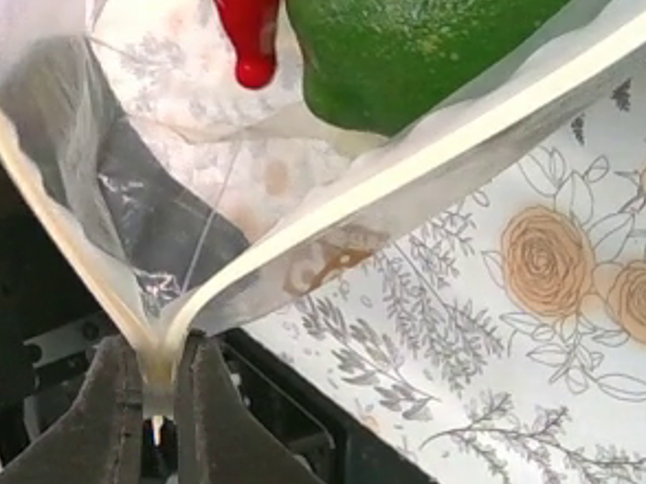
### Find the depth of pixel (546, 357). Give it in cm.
Its depth is about 32.2 cm.

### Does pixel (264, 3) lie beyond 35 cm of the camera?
No

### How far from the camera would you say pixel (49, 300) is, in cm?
24.4 cm or so.

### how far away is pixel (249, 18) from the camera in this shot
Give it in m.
The camera is 0.174 m from pixel (249, 18).

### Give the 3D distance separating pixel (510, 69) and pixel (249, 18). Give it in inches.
approx 2.3 in

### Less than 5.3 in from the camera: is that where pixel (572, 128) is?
No

